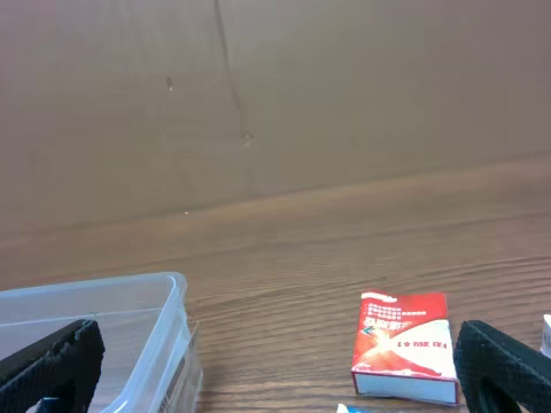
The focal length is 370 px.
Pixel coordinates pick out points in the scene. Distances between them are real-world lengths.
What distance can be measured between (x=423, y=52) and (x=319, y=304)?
0.403 metres

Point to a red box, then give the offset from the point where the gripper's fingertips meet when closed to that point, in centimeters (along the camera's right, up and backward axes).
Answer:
(403,347), offset (9.7, -7.1, -18.4)

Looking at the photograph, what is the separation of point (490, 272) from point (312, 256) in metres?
0.192

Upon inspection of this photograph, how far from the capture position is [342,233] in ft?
1.631

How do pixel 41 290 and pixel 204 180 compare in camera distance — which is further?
pixel 204 180

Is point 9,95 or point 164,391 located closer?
point 164,391

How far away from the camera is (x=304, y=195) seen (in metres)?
0.633

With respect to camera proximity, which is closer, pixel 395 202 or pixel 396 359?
pixel 396 359

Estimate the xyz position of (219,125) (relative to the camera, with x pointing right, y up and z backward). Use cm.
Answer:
(-9.1, 13.3, -61.0)

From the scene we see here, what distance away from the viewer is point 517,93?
0.557 m

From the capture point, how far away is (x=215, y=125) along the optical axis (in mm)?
610

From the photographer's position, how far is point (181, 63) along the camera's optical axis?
57.5 cm

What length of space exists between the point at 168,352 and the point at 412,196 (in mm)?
425

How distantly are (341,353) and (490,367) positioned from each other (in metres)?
0.259

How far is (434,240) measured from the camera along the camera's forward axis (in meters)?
0.442

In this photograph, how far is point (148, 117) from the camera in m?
0.612

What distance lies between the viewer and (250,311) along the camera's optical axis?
0.394 meters

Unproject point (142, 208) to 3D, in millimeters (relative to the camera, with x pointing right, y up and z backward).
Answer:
(-242, -3, -680)
